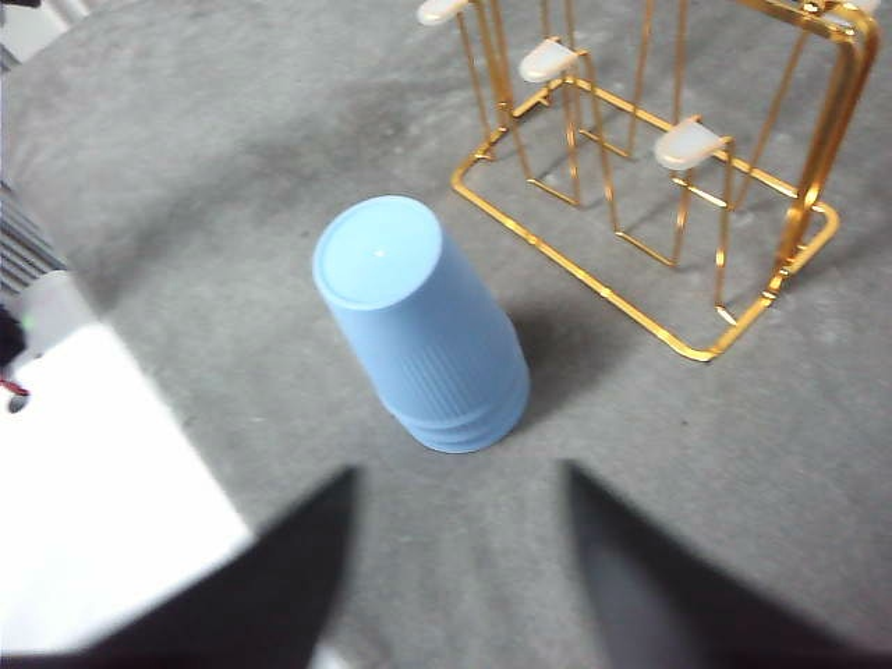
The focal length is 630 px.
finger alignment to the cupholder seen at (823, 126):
15.2 centimeters right and 5.7 centimeters up
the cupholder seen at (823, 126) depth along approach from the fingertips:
17.3 centimeters
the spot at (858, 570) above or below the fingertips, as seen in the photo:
below
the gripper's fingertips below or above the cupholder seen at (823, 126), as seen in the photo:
below
